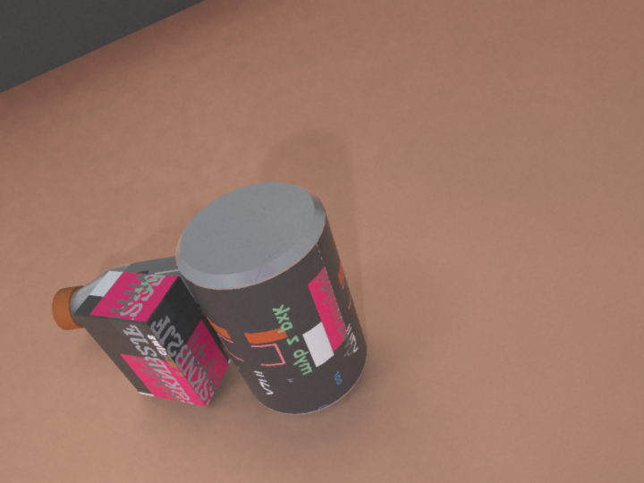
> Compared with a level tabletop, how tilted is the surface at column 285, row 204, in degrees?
0
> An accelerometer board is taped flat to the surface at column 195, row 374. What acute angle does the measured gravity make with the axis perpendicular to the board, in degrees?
90
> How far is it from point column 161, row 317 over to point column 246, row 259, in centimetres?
7.3
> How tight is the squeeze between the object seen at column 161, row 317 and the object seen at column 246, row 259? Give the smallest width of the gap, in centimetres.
1.4
